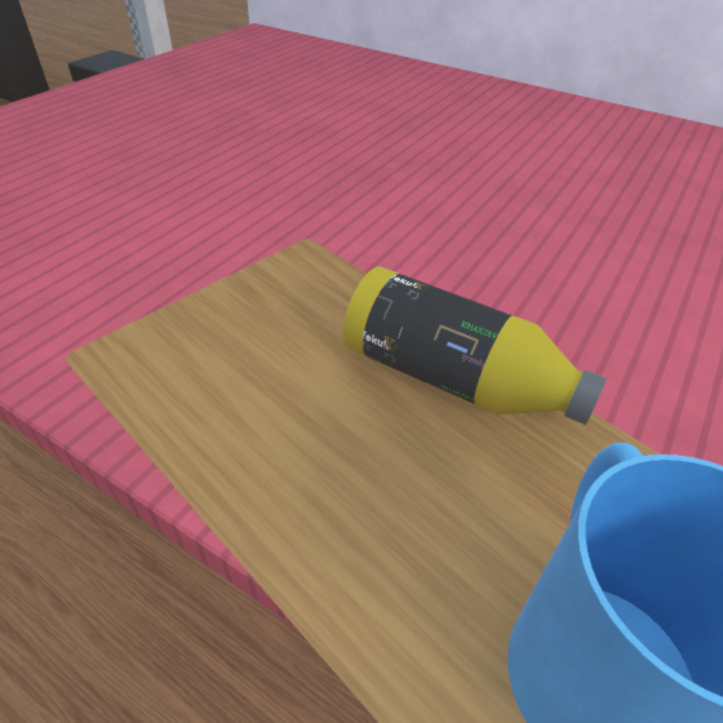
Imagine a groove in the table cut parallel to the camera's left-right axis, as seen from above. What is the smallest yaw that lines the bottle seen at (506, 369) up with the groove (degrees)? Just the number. 31
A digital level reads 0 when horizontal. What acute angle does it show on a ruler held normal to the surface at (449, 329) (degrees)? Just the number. 57
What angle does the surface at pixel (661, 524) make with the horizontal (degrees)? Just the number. 90
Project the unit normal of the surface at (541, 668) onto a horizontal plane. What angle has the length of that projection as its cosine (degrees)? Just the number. 0
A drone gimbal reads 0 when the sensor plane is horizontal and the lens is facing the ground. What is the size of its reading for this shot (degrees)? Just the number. 45
